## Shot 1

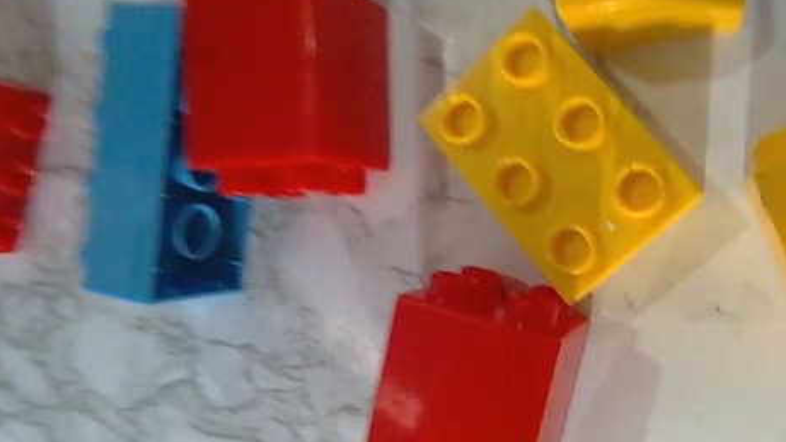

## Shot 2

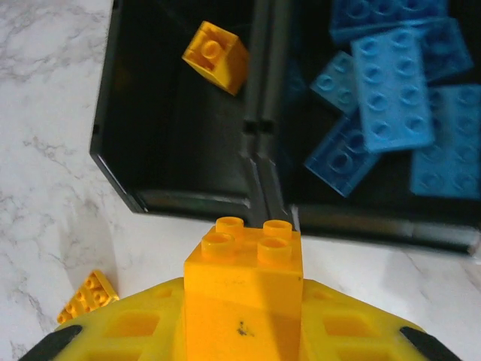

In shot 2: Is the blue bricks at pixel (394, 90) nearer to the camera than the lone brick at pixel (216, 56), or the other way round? The blue bricks.
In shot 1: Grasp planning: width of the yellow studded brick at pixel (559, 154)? About 0.031m.
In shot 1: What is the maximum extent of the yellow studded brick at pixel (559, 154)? About 0.047m.
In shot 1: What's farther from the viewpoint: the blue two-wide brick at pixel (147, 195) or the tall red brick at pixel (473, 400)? The blue two-wide brick.
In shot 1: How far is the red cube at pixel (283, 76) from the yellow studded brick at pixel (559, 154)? About 0.055m.
